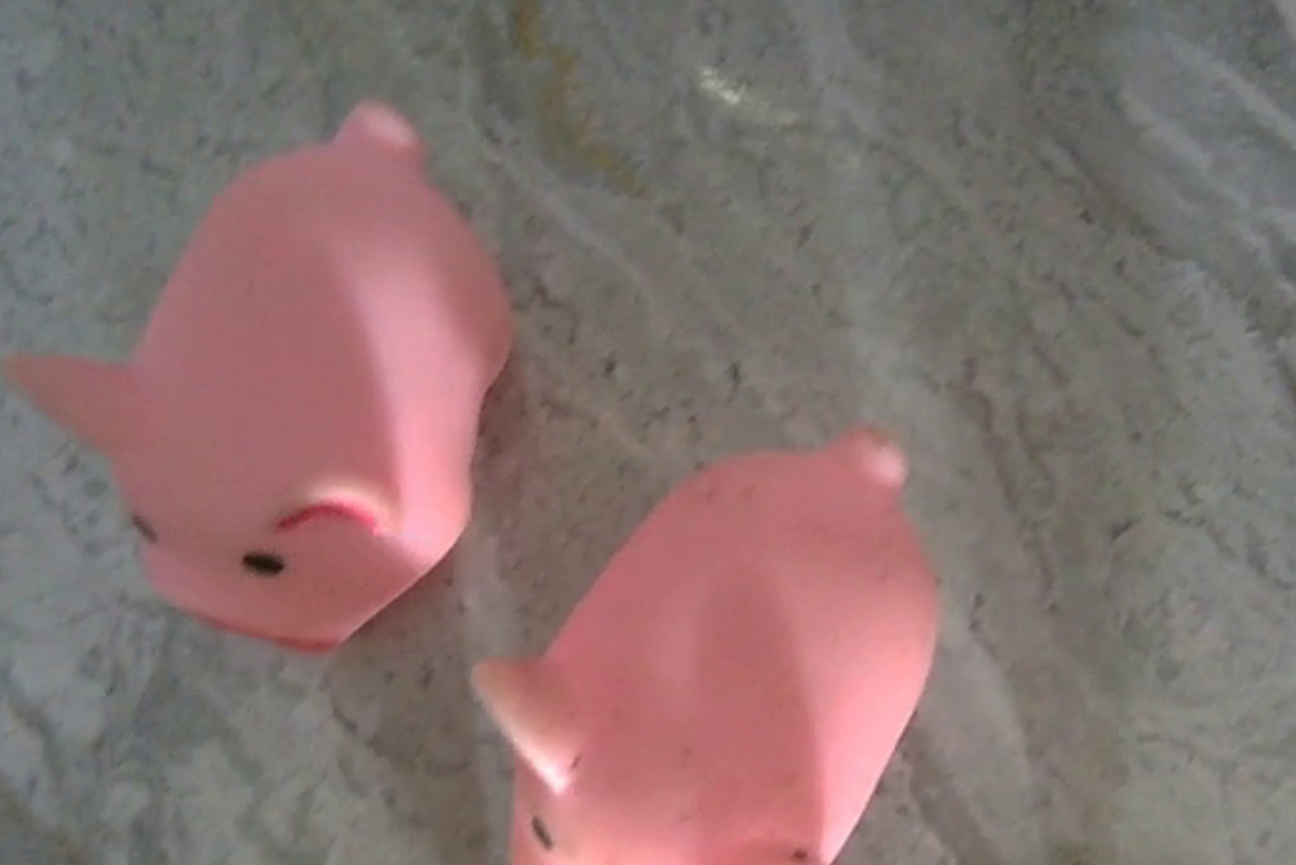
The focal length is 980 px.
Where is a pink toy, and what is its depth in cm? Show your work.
Pixel: (287, 424)
Opposite edges: (137, 529), (486, 254)
Apparent span = sqrt((486 - 137)^2 + (529 - 254)^2) = 444 px
Actual span: about 3.9 cm
Distance from the camera = focal length * actual span / apparent span = 980 * 3.9 / 444 = 8.6 cm
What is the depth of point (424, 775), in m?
0.101
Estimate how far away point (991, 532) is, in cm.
10.4
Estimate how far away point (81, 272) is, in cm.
11.1
